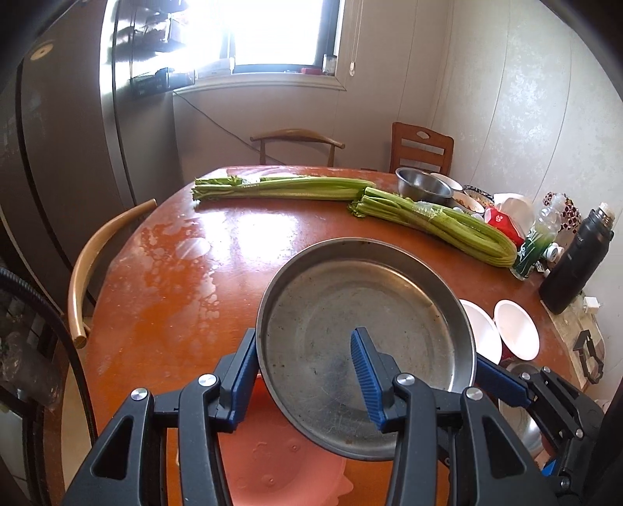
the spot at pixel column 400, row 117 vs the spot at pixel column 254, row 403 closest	spot at pixel column 254, row 403
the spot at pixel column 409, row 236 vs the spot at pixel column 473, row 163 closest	spot at pixel column 409, row 236
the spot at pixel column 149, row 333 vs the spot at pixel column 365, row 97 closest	spot at pixel column 149, row 333
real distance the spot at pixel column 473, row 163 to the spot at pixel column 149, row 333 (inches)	57.6
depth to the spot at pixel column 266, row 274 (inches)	13.8
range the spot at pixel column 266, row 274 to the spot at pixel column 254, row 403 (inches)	7.5
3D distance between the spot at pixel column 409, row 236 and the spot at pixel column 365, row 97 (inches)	42.5
